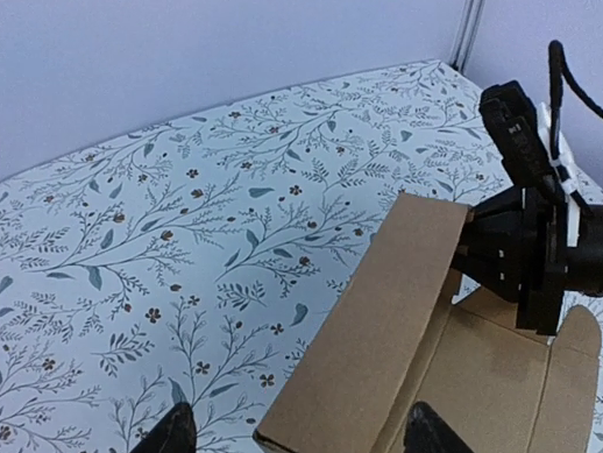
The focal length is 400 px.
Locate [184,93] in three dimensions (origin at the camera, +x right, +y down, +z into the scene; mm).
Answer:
(-185, -210, 586)

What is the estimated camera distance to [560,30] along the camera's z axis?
1.881 feet

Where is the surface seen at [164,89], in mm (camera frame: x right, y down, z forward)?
(-211, -212, 563)

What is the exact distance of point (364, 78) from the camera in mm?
715

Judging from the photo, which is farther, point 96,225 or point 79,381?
point 96,225

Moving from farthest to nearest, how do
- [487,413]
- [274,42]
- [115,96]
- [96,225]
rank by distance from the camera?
1. [274,42]
2. [115,96]
3. [96,225]
4. [487,413]

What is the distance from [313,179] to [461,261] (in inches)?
11.64

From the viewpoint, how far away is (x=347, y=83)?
69.7cm

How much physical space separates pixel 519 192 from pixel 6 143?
639 mm

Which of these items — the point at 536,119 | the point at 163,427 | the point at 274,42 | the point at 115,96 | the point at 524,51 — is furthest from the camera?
the point at 524,51

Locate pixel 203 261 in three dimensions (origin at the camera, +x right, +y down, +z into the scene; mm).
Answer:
(-110, 39, 433)

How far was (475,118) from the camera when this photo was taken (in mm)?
657

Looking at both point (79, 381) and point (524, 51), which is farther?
point (524, 51)

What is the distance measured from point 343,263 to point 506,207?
0.232 metres

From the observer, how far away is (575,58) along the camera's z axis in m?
0.568

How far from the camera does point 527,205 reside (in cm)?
21.8

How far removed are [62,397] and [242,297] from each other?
218 mm

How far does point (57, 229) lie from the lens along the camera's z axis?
0.448 meters

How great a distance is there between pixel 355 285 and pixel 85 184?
454 mm

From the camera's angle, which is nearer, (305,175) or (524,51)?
(305,175)

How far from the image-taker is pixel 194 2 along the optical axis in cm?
48.7

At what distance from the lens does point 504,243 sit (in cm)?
22.1

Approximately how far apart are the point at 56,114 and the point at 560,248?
61.4 centimetres
